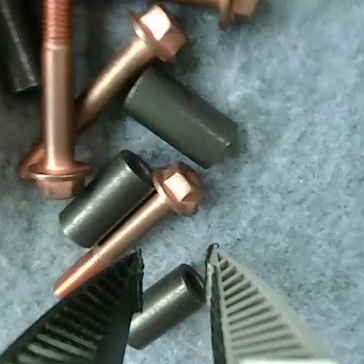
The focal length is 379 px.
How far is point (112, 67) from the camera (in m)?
0.12
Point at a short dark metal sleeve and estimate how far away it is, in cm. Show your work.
Position in the image: (165, 304)
Opposite edges: (148, 287), (176, 324)
Size in the image = √((176 - 148)² + (324 - 287)²) = 46 px
True size ≈ 1.7 cm
Depth = focal length × true size / size in the image = 379 × 1.7 / 46 = 14.0 cm
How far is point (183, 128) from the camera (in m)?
0.12
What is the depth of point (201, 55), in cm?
12.5
